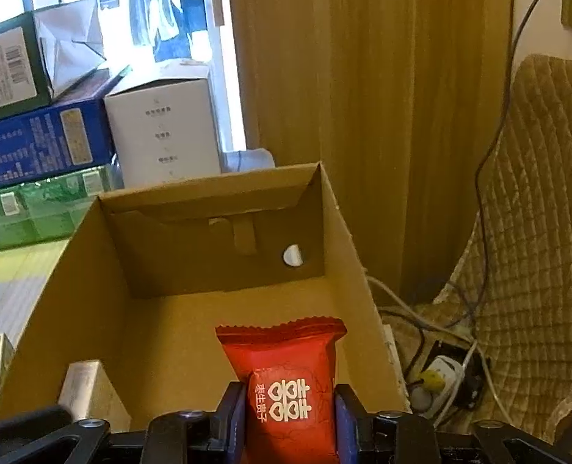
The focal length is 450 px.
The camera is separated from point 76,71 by 567 millimetres.
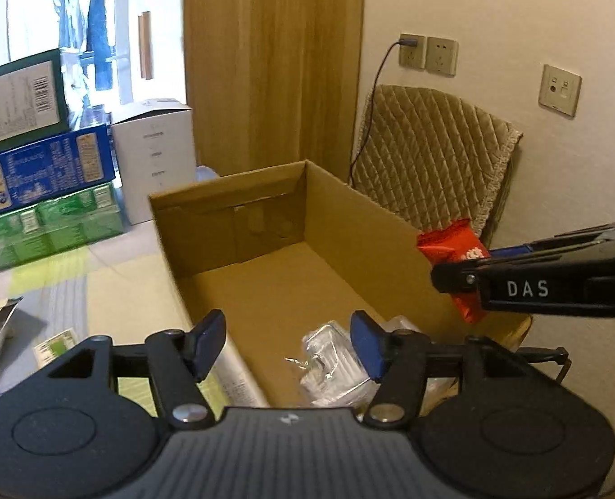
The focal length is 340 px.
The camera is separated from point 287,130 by 827 millimetres.
